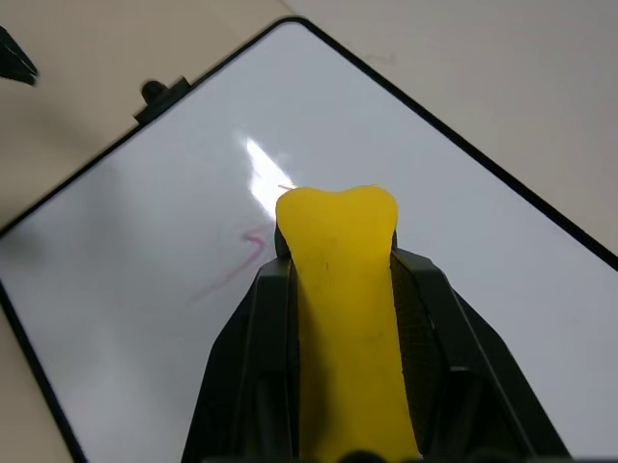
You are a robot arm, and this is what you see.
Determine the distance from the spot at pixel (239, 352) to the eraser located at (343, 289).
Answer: 0.036 m
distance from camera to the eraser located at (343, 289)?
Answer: 0.094 m
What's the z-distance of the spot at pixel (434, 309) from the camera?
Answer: 0.070 m
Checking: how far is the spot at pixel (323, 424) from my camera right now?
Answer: 0.082 m
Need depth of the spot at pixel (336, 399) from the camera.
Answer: 0.084 m
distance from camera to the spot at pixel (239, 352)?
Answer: 0.065 m
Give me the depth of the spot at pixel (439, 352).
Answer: 0.063 m
